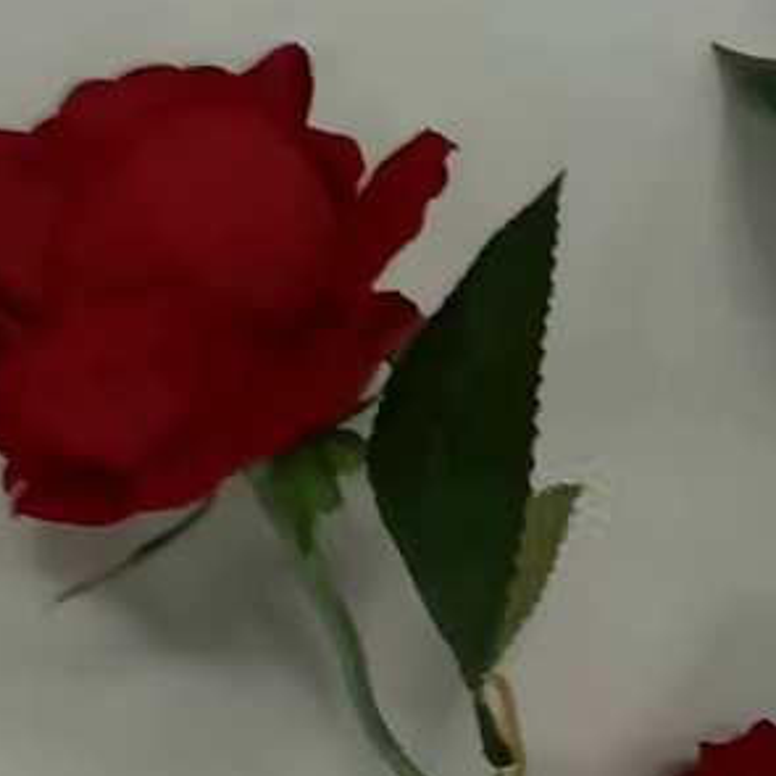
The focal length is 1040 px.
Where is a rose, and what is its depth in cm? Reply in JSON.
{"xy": [159, 282], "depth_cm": 14.7}
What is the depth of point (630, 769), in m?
0.24
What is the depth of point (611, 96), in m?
0.25
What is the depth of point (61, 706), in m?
0.20
